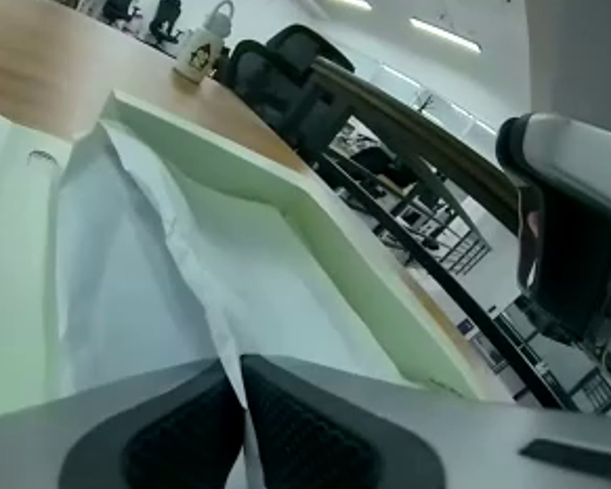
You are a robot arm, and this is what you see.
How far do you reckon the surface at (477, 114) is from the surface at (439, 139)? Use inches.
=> 217.9 in
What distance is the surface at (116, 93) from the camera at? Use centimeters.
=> 17.5 cm
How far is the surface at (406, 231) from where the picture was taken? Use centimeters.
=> 74.6 cm
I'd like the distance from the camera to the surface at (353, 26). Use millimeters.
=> 5421 mm
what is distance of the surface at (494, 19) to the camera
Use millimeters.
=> 3799 mm
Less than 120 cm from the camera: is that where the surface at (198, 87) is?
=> yes
